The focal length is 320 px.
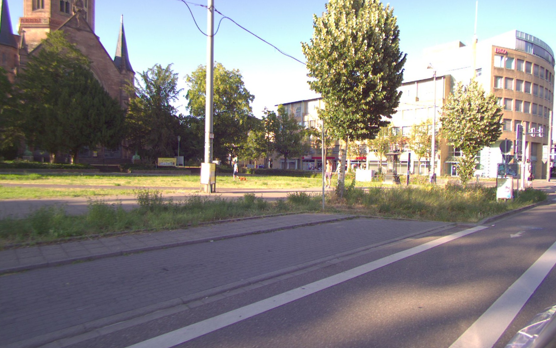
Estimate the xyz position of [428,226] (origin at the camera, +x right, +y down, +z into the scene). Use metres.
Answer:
(4.01, 1.34, 8.77)

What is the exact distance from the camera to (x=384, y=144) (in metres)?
71.2

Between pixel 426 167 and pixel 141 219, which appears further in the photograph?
pixel 426 167

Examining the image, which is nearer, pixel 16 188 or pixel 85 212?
pixel 85 212

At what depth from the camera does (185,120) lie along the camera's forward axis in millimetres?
43109

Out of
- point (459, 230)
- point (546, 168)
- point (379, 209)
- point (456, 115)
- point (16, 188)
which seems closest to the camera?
point (459, 230)

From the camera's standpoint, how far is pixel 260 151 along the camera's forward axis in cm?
6058

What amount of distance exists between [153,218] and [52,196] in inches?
218

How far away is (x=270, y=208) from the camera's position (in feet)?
31.4

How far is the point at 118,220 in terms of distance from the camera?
7039 millimetres

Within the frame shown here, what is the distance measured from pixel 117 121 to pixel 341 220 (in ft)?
113

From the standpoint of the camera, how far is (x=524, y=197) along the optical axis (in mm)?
16471

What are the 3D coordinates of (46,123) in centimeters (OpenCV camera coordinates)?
(-2332, -492, 3191)

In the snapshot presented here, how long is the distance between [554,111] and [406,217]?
81.2 meters

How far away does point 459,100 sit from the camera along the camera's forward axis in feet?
70.9

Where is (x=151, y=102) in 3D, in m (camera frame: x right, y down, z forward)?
(-17.65, -9.55, 44.43)

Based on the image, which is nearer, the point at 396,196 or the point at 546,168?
the point at 396,196

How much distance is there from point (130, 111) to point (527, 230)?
47926 millimetres

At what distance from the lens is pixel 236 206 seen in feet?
31.7

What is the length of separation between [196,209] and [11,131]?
36478 mm

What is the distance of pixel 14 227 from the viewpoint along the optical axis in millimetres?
5996

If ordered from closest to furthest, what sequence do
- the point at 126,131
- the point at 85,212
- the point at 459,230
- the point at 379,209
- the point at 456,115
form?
the point at 85,212 → the point at 459,230 → the point at 379,209 → the point at 456,115 → the point at 126,131

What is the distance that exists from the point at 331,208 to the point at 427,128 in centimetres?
6111
